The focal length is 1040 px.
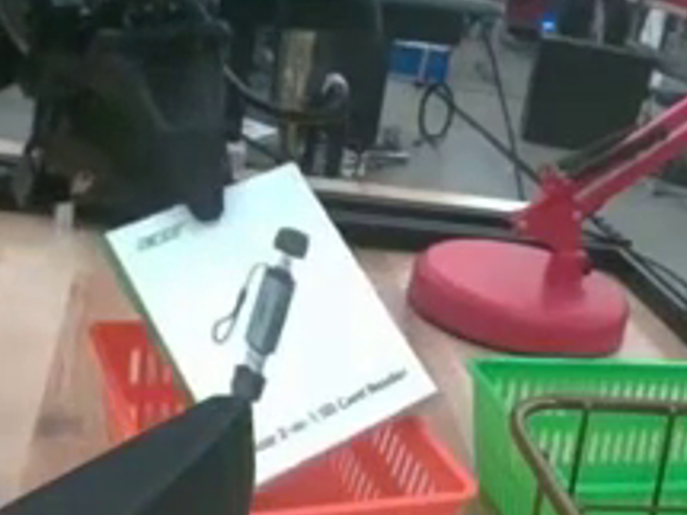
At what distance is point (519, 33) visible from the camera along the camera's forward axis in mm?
4487

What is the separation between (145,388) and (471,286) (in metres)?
0.27

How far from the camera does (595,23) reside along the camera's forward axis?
4452mm

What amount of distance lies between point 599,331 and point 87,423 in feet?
1.05

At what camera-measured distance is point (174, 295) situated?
1.342ft

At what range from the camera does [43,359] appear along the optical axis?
0.54 meters

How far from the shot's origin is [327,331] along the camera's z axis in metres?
0.41

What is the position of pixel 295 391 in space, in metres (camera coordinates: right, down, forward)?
(-0.017, 0.050, 0.394)

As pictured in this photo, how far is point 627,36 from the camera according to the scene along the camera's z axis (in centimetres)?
444.0

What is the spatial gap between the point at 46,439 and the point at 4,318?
129mm

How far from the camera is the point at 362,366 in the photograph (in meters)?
0.41

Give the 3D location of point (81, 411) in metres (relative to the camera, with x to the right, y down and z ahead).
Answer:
(-0.119, 0.071, 0.497)

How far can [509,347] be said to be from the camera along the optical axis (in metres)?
0.64

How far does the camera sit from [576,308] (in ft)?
2.15

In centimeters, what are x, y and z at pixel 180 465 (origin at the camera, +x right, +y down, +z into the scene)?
(-1.3, 1.7, 8.8)
